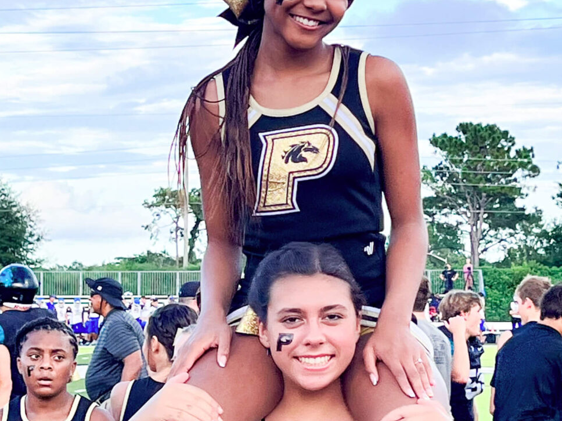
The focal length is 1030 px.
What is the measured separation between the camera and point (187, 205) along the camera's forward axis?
11.0ft

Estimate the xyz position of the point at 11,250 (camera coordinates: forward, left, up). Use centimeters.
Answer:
(5964, 1558, -230)

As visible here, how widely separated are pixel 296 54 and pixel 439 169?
6331 centimetres

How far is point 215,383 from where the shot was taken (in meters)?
2.69

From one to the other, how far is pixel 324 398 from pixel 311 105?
81 cm

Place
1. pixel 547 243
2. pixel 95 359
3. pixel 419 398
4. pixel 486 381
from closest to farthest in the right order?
1. pixel 419 398
2. pixel 95 359
3. pixel 486 381
4. pixel 547 243

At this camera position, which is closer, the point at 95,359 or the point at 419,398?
the point at 419,398

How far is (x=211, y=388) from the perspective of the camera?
2681 millimetres

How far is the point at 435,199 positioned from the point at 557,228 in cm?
807

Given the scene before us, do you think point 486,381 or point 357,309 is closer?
point 357,309

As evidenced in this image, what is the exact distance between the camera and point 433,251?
65.3 m

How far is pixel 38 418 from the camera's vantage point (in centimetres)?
443

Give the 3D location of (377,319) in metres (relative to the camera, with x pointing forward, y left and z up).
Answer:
(2.86, -0.27, -0.30)

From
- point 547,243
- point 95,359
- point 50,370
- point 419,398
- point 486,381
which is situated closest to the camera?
point 419,398

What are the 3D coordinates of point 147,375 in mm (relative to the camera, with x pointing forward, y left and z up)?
(6872, 889, -1102)

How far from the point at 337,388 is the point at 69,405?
2.01m

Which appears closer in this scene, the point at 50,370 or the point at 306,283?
the point at 306,283

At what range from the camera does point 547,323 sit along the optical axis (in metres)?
6.61

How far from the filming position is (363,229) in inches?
115

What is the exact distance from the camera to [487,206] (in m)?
65.8

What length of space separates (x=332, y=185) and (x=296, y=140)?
160 millimetres

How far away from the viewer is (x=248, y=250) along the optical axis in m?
3.06

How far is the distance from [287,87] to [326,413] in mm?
915
